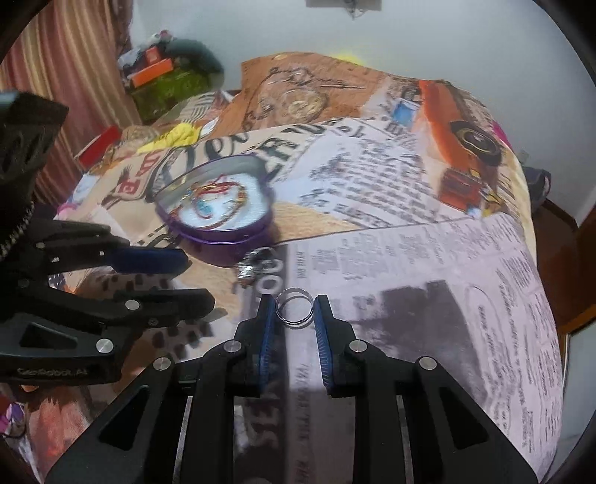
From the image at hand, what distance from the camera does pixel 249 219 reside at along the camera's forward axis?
14.8cm

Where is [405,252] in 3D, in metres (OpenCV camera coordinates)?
(0.082, 0.005, 0.152)

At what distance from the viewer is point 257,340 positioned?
0.274ft

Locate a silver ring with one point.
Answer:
(294, 309)

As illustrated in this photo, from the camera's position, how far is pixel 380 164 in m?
0.22

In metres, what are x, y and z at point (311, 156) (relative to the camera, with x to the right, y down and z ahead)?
(0.022, -0.096, 0.234)

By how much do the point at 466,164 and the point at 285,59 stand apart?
0.52 meters

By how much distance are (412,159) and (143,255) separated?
26.8 centimetres

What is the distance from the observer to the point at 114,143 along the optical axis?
2.468ft

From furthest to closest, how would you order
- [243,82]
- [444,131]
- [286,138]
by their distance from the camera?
[243,82]
[444,131]
[286,138]

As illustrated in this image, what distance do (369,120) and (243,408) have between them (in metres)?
0.40

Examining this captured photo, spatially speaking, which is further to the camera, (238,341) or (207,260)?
(207,260)

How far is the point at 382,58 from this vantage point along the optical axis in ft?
2.82

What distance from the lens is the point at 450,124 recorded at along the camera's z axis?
395 millimetres

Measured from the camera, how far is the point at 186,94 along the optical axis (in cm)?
123.5

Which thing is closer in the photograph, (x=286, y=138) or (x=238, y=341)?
(x=238, y=341)

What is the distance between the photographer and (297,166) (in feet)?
0.75

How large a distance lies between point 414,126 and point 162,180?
47.4 cm
